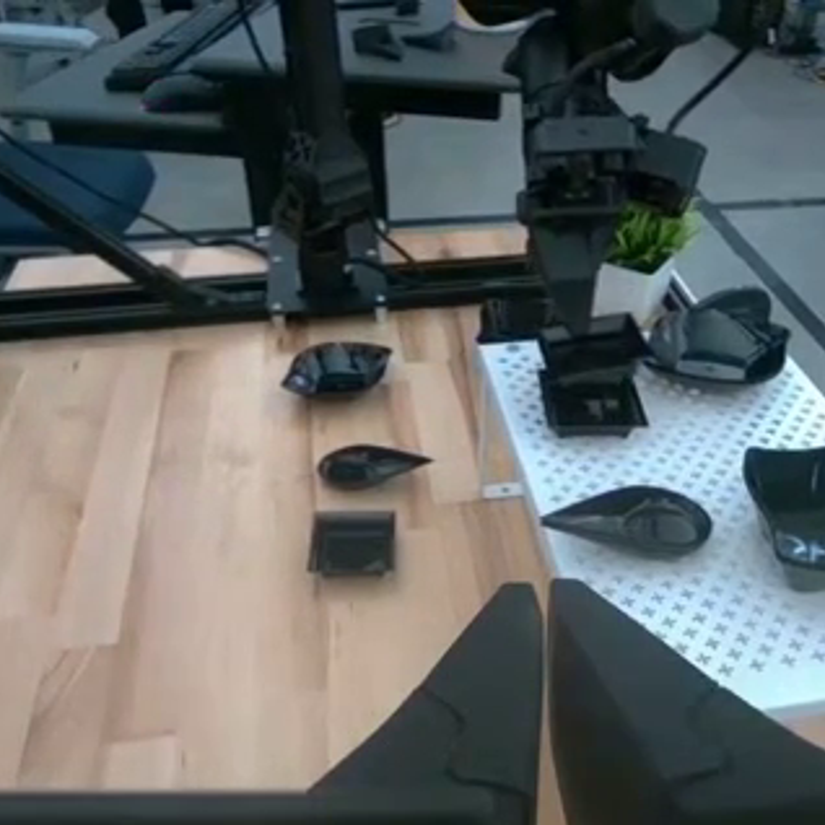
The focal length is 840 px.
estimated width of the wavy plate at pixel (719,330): 9.1 centimeters
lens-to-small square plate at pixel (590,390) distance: 54.8 centimeters
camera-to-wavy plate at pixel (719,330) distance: 56.4 centimeters
